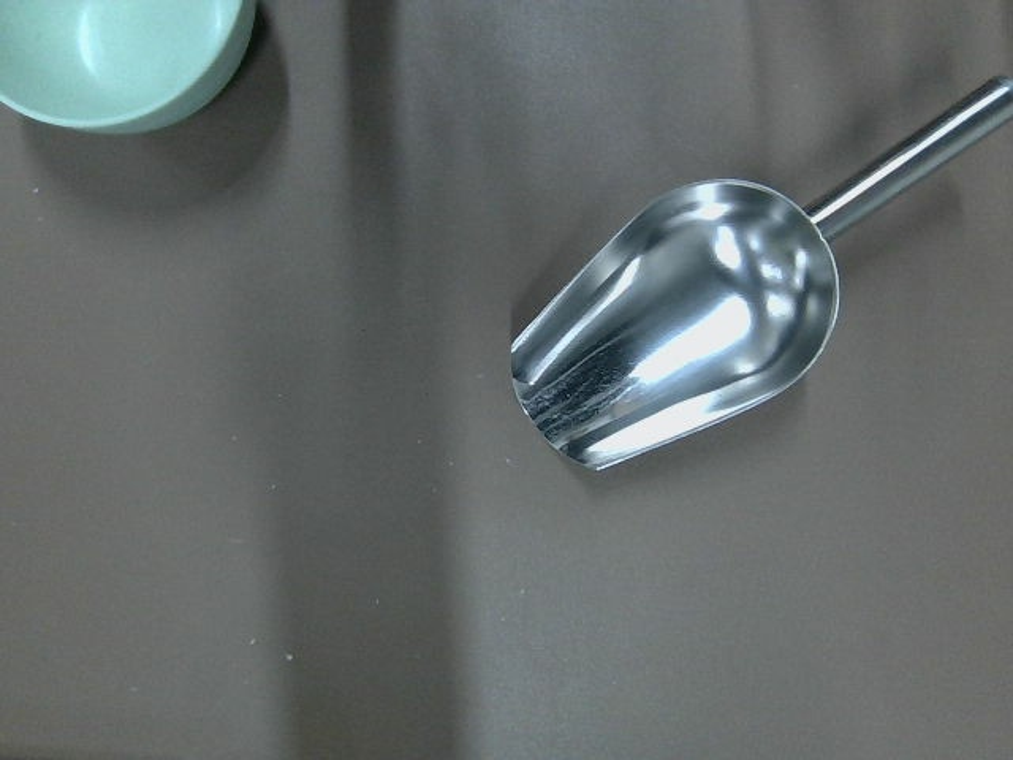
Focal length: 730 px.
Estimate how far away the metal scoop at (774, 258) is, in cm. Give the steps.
Real size ≈ 8.0 cm
Edge pixels: (735, 180), (821, 352)
Apparent size = √((821 − 735)² + (352 − 180)²) = 192 px
Distance from the camera = focal length × real size / apparent size = 730 × 8.0 / 192 = 30.4 cm
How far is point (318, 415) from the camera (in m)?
0.351
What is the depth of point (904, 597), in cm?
33.6
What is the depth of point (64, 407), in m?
0.356
